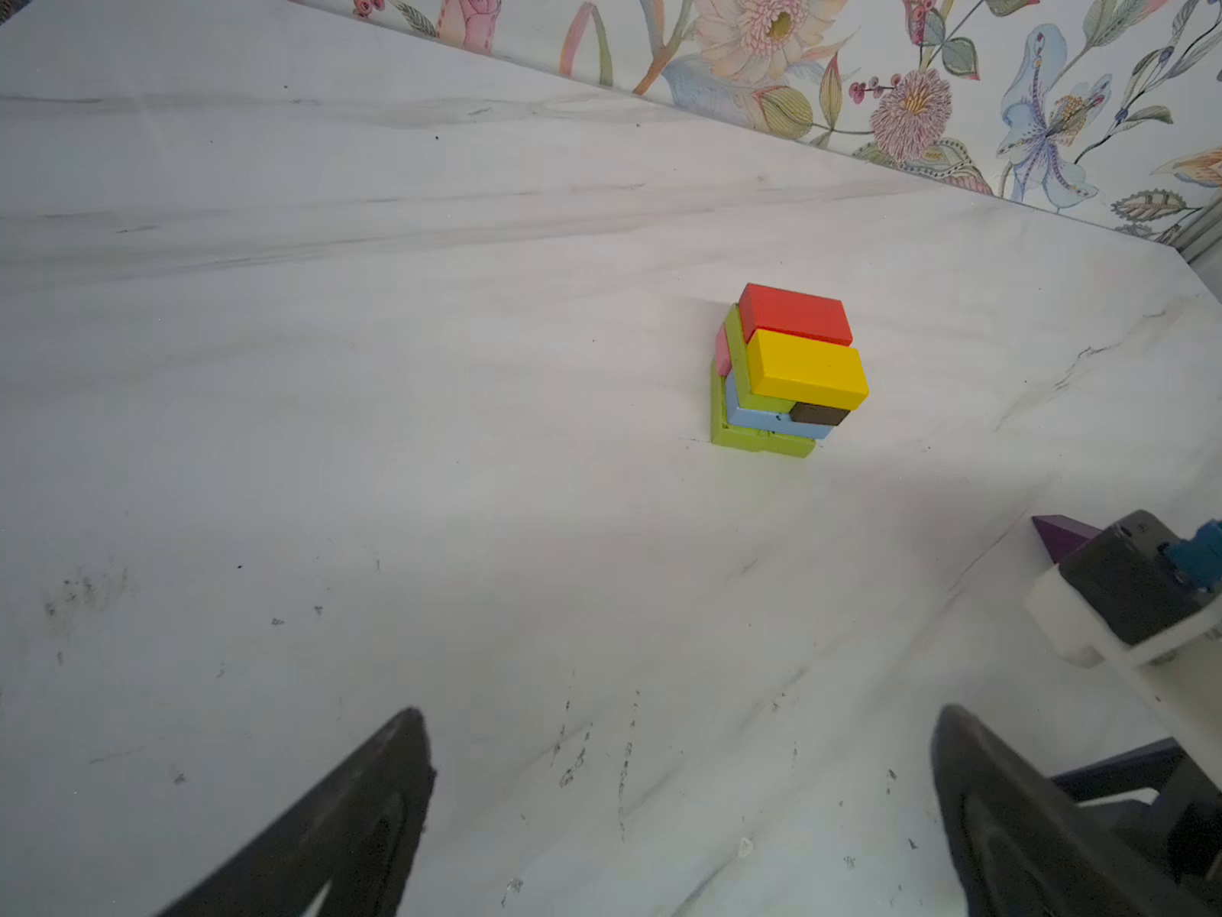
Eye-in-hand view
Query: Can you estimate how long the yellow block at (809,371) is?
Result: Approximately 64 millimetres
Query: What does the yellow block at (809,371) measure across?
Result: Approximately 34 millimetres
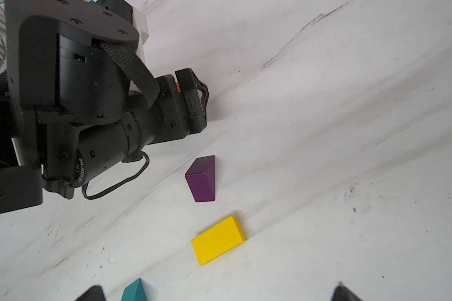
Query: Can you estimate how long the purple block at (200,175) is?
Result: Approximately 55 millimetres
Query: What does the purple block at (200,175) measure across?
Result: Approximately 36 millimetres
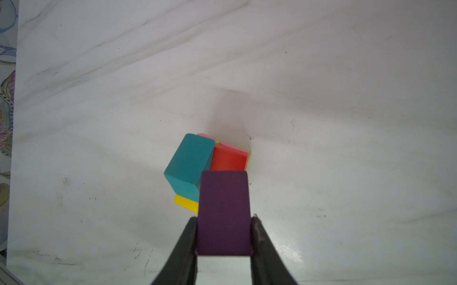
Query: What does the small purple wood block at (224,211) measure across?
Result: Approximately 29 millimetres
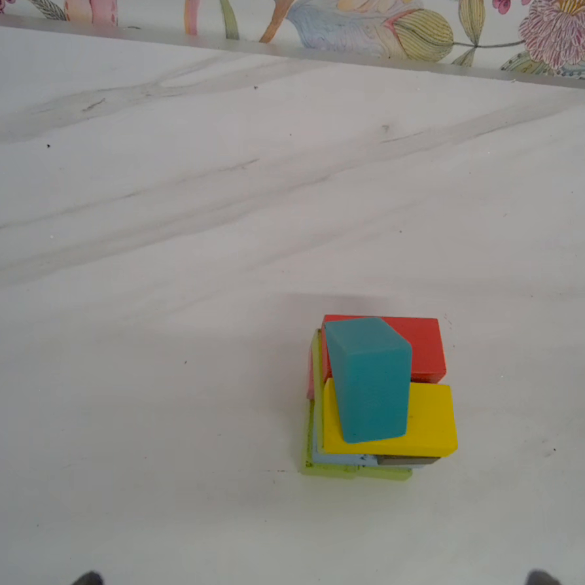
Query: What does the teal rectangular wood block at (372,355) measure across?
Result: Approximately 34 millimetres
